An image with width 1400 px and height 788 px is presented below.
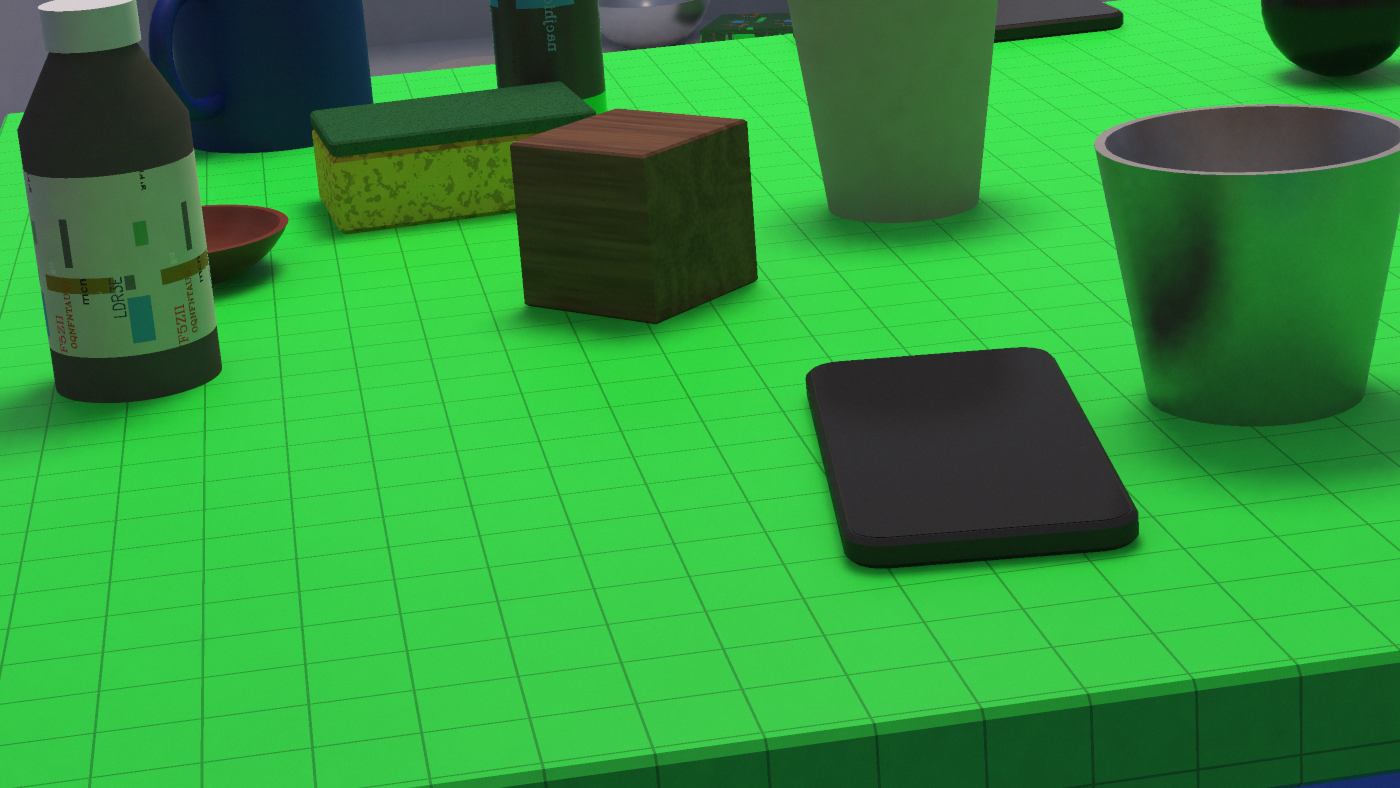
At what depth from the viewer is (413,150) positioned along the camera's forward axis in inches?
41.28

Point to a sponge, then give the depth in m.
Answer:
(431,154), 1.050 m

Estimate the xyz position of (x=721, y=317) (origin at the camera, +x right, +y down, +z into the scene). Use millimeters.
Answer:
(7, -25, 906)

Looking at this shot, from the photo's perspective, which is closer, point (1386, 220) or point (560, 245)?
point (1386, 220)

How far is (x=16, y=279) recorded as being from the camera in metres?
1.022

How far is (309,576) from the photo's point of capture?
27.75 inches

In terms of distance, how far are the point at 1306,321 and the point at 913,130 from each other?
0.888 ft

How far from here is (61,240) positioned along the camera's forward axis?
84.9 cm

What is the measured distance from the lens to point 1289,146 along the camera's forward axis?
80.5 centimetres

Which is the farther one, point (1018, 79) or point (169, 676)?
point (1018, 79)

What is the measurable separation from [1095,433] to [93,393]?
12.64 inches

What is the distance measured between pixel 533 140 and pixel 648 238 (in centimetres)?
5.8

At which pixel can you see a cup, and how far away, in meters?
(1254, 255), 0.739 meters

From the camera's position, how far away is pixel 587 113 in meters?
1.061

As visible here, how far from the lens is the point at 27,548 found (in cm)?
74.0

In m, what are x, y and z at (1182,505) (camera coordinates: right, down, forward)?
(0.125, 0.029, 0.708)

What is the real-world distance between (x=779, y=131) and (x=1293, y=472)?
48.2 cm

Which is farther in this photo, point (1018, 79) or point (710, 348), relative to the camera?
point (1018, 79)

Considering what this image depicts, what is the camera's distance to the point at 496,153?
3.465 feet
